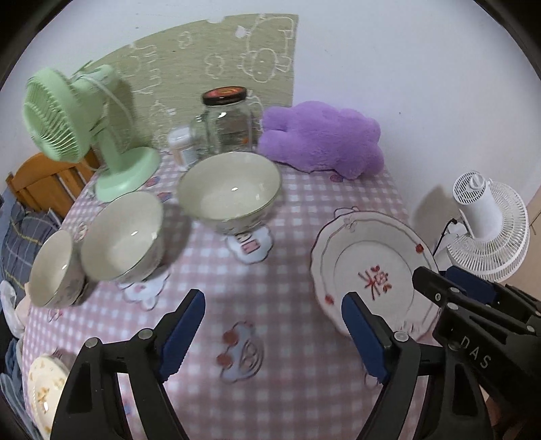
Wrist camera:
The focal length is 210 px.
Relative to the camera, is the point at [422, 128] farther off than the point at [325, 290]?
Yes
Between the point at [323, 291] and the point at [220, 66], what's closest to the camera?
The point at [323, 291]
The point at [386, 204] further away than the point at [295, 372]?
Yes
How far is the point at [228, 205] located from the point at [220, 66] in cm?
27.0 centimeters
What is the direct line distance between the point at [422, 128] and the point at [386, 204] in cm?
24.0 centimeters
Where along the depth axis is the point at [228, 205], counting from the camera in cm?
27.1 centimeters
